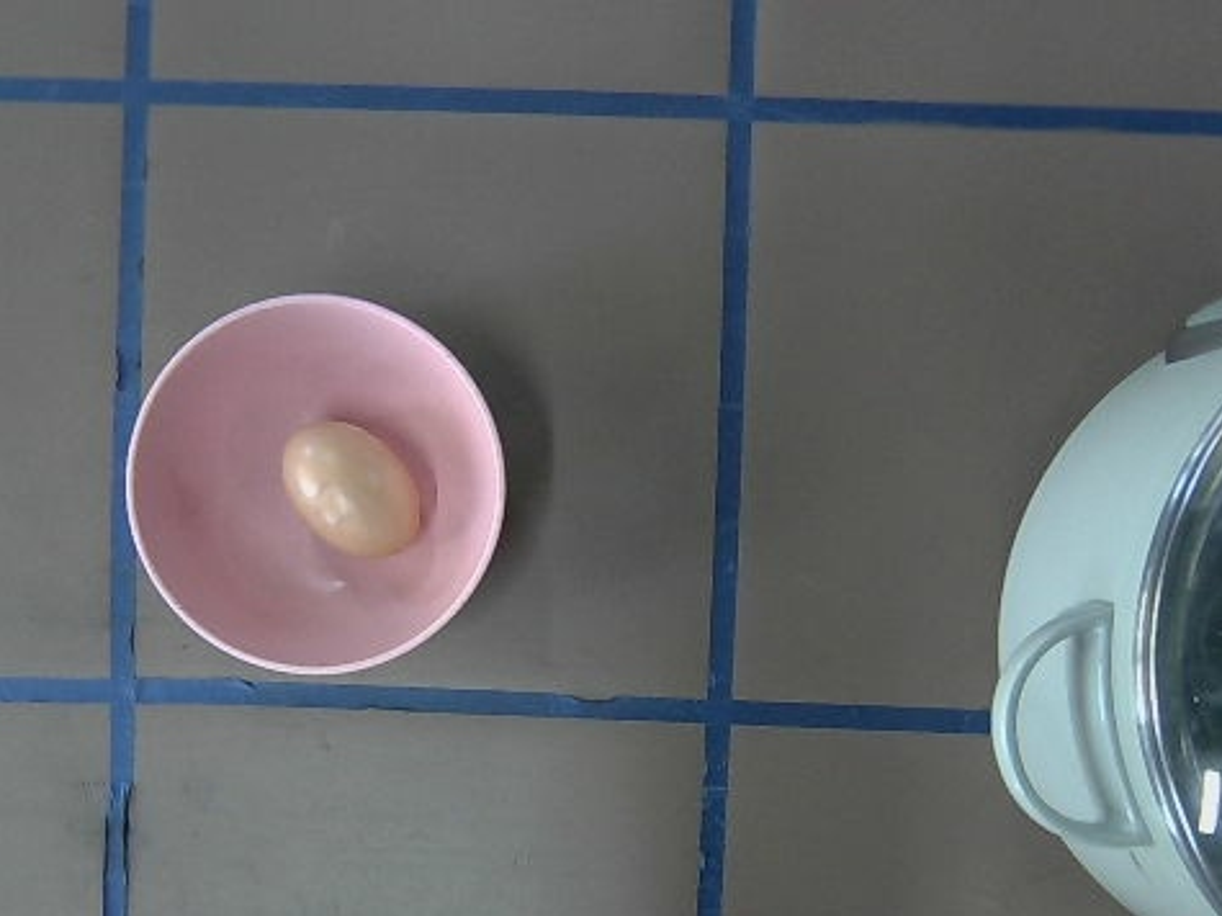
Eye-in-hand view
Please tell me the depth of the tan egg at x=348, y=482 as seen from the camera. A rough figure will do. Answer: about 455 mm
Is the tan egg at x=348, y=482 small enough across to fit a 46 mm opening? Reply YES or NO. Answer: NO
